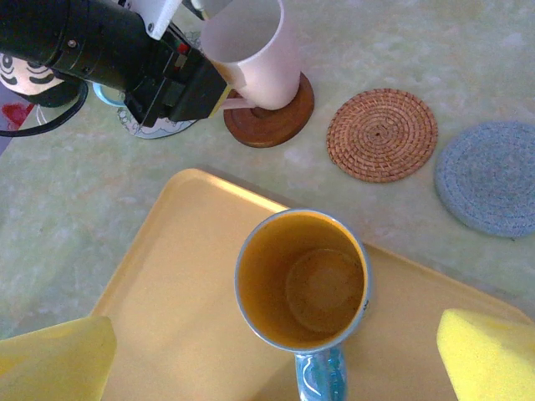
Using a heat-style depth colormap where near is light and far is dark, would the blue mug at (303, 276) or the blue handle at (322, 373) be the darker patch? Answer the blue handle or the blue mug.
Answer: the blue mug
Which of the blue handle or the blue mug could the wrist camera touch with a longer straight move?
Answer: the blue mug
